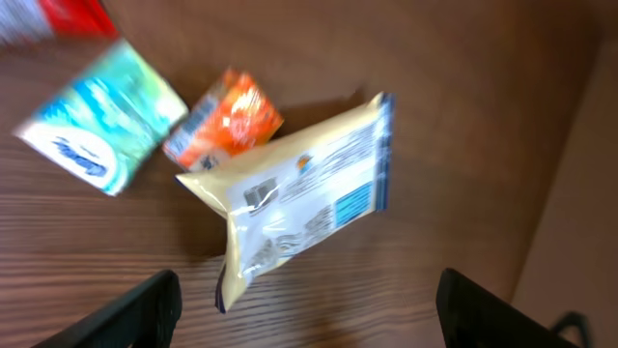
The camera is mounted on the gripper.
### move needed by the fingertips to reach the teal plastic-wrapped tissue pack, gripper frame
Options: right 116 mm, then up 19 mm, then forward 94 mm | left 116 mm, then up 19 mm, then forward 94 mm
left 116 mm, then up 19 mm, then forward 94 mm

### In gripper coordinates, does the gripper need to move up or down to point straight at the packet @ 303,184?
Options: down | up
down

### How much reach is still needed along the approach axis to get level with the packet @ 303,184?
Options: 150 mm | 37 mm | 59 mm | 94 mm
150 mm

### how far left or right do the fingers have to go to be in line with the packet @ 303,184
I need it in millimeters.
Left 4 mm

